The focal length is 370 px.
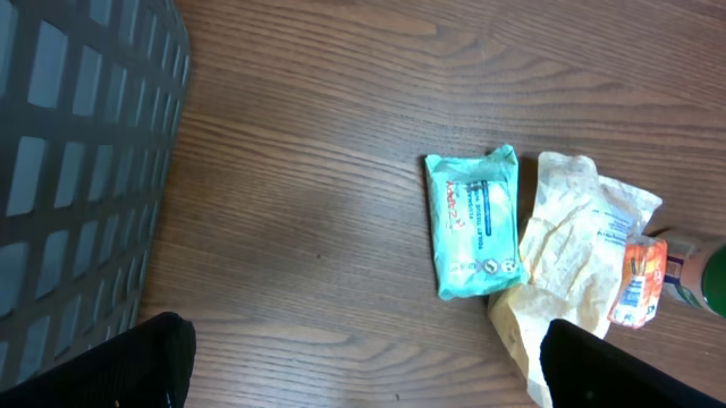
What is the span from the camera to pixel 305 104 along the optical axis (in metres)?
0.310

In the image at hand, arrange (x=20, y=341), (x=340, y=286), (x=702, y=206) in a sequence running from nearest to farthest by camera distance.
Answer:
(x=20, y=341), (x=340, y=286), (x=702, y=206)

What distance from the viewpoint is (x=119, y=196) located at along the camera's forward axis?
0.210 m

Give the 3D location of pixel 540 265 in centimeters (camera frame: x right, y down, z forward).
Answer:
(15.3, 5.3, 32.1)

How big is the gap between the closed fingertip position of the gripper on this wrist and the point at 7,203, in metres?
0.125

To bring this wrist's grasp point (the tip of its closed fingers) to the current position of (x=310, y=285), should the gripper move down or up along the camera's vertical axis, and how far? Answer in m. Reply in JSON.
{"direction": "down", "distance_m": 0.036}

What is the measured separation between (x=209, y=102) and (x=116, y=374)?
0.271 m

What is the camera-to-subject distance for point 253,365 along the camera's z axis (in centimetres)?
32.5

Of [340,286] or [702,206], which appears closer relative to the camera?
[340,286]

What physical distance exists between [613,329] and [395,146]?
11.20 inches

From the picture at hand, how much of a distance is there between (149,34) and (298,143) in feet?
0.442

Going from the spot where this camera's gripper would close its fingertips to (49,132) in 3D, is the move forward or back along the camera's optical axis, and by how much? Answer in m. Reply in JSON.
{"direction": "forward", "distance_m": 0.038}

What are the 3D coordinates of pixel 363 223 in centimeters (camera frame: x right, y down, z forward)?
(-0.2, 1.6, 32.5)

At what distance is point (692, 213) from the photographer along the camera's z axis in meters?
0.362

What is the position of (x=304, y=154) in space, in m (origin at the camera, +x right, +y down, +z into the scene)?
(-0.052, -0.043, 0.314)

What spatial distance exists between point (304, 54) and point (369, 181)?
0.119 m

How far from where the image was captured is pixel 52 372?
63 mm

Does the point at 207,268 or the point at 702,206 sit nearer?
the point at 207,268

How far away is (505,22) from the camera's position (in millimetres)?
323

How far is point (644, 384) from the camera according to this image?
6.3 centimetres

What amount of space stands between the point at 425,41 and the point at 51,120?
0.891 feet

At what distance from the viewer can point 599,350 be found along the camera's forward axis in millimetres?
75

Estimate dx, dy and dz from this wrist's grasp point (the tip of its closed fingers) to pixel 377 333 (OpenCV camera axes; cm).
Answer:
(1.2, 8.3, 24.0)

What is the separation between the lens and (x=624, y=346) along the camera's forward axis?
36.6 cm

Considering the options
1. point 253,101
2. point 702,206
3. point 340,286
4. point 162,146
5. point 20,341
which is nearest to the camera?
point 20,341

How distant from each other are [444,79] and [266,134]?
0.527 ft

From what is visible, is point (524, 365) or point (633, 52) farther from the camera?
point (633, 52)
